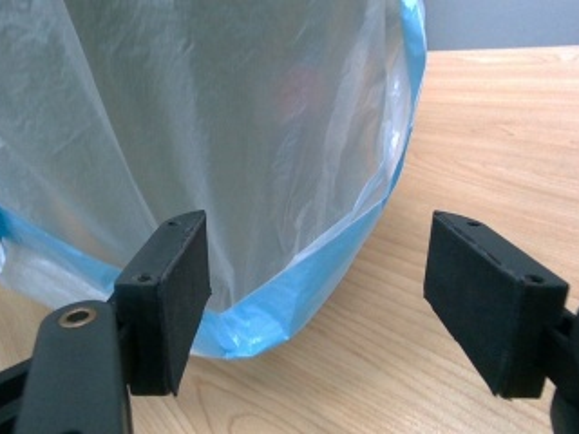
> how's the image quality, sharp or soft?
It's a bit soft and grainy, but the main shapes are easy to make out.
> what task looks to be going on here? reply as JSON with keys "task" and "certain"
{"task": "possibly handling a clear plastic bag with a blue edge", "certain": false}
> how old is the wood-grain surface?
I can't tell its age from a photo.
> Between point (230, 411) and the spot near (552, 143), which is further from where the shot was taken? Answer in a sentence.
The spot near (552, 143), it's more distant.
